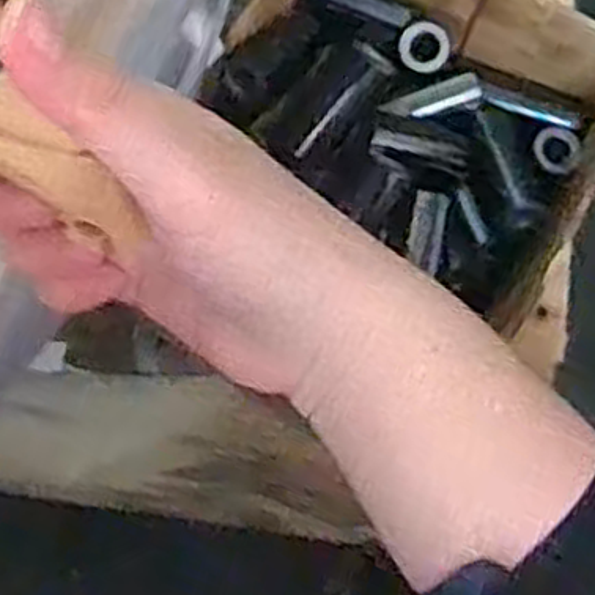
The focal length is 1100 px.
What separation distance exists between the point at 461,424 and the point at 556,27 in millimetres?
284

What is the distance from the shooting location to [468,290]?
0.484 metres

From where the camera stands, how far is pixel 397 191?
45.1 centimetres

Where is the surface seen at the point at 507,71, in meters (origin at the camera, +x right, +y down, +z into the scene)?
(0.095, -0.103, 0.502)

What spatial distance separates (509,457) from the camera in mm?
256

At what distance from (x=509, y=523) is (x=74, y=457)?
1.297ft

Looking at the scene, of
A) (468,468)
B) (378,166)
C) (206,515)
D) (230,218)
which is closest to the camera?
(230,218)

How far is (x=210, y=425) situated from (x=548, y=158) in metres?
0.230

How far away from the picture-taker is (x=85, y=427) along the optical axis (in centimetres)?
61.1

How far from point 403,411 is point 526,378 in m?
0.029

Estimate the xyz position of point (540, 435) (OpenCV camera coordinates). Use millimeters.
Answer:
(55, 31, 257)

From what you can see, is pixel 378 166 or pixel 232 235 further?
pixel 378 166

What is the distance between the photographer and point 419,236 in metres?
0.449

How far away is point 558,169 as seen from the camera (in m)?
0.491

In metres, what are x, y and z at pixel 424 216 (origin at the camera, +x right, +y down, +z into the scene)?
(0.051, -0.033, 0.449)

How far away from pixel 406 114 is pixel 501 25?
60 mm

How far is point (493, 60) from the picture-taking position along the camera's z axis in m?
0.503

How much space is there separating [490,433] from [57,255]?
11.8cm

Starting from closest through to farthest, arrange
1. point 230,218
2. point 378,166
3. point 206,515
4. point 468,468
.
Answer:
point 230,218 < point 468,468 < point 378,166 < point 206,515

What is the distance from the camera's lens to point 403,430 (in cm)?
26.1

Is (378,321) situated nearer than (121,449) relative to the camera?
Yes

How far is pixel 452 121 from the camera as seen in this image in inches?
19.24

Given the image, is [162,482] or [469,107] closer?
[469,107]
